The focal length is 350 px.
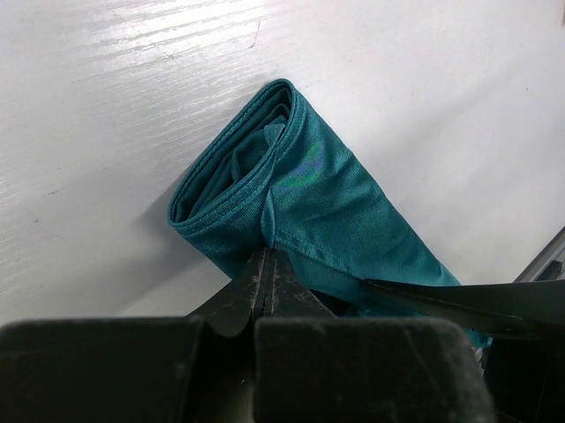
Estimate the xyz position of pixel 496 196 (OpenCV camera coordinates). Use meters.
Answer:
(0.205, -0.019, 0.332)

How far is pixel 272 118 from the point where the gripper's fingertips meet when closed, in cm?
6.3

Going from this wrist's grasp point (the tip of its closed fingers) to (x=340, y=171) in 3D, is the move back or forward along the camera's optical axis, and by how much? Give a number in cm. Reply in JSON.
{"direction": "forward", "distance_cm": 3.4}

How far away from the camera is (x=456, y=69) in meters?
0.238

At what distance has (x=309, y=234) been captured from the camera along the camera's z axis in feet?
0.587

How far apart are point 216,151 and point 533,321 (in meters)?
0.145

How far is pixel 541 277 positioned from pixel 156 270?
53.5 centimetres

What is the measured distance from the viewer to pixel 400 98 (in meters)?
0.212

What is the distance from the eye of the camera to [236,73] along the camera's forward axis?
14.8 cm

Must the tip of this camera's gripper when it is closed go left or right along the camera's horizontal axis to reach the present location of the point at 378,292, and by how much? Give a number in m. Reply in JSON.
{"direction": "right", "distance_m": 0.058}

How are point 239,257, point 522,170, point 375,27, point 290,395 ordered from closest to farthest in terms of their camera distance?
point 290,395 → point 239,257 → point 375,27 → point 522,170

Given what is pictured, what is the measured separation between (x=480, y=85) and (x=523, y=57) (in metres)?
0.068

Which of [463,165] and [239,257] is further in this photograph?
[463,165]

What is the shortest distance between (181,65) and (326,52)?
75 mm

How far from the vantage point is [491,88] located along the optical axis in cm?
27.0

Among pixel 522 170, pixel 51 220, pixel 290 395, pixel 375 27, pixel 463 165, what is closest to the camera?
pixel 290 395

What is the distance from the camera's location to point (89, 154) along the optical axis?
0.124 meters

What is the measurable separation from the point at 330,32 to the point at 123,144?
0.369ft

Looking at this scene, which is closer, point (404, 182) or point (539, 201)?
point (404, 182)

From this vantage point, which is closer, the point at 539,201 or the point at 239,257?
the point at 239,257

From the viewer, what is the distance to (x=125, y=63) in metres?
0.123

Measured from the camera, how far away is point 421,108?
22.7 centimetres

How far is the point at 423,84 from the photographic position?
22.1cm

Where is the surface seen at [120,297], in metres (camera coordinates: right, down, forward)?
(-0.070, 0.034, 0.146)

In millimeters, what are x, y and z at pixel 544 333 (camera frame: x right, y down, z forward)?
(100, 45, 132)

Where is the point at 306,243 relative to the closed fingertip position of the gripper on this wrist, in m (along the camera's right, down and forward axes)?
(0.017, -0.002, 0.028)

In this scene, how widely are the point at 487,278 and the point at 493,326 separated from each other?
265mm
